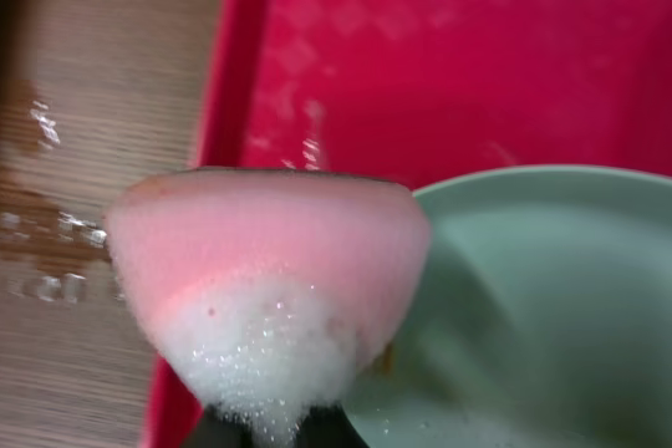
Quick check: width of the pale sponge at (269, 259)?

0.053 meters

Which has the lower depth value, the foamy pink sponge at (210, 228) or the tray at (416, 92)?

the foamy pink sponge

